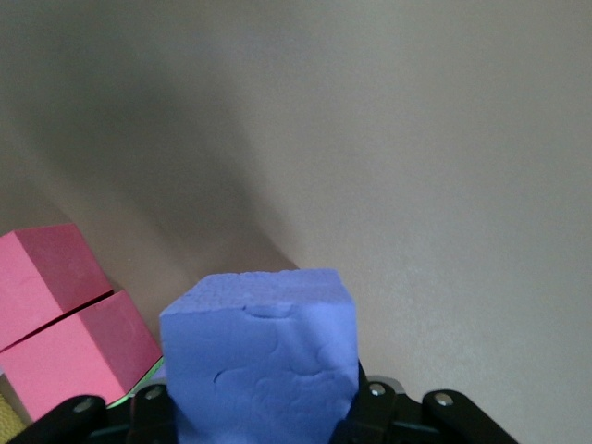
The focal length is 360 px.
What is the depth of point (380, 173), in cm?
26.9
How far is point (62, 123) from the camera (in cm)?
27.1
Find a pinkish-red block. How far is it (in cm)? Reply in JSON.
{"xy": [99, 351], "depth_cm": 21.9}
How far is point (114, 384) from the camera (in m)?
0.219
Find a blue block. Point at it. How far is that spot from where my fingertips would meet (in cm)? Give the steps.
Where the fingertips would meet: pixel (274, 353), depth ≈ 16.4 cm
Blue block: pixel (260, 346), depth ≈ 10.5 cm
Forward = object depth - fingertip depth = 10.5 - 16.4 = -5.9 cm
Right of the fingertips ≈ 0.0 cm
Down from the fingertips ≈ -2.4 cm
Straight-line distance = √(forward² + right² + down²) = √((-5.9)² + 0.0² + (-2.4)²) = 6.4 cm
